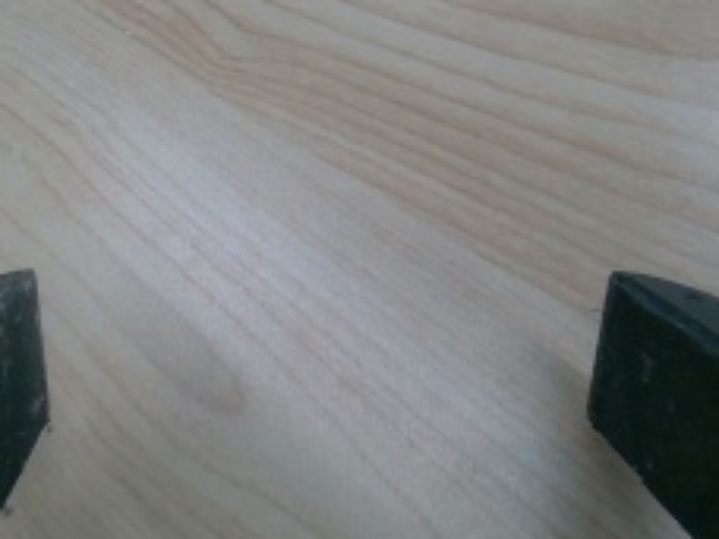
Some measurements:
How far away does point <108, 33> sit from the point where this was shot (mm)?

The camera is 157 mm from point <108, 33>.

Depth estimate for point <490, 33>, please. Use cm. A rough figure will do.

15 cm from the camera.

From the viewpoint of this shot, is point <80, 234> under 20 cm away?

yes

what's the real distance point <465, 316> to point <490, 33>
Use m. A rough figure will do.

I get 0.07 m.

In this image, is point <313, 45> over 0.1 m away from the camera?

yes

